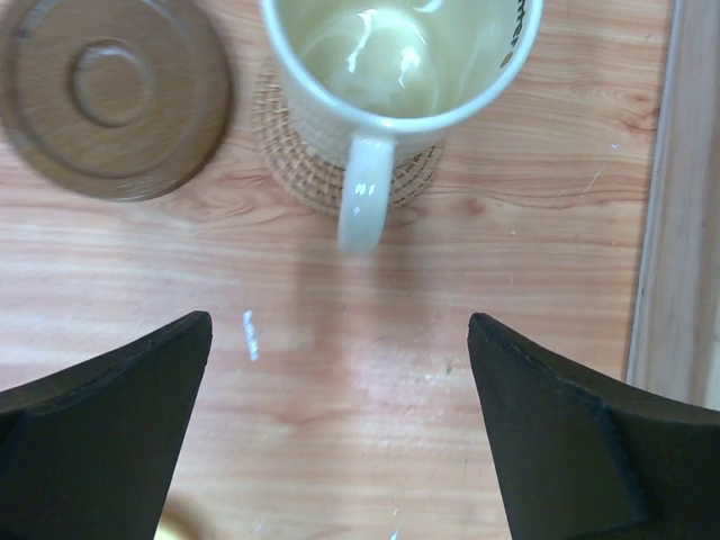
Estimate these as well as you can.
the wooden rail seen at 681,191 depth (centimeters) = 21.6
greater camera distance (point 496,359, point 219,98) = point 219,98
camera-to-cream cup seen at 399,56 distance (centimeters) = 21.5
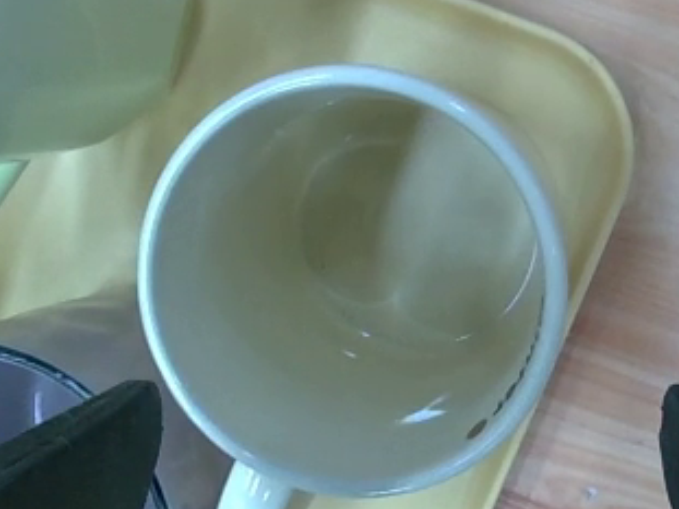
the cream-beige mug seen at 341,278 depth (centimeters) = 25.2
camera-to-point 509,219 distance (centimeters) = 23.9
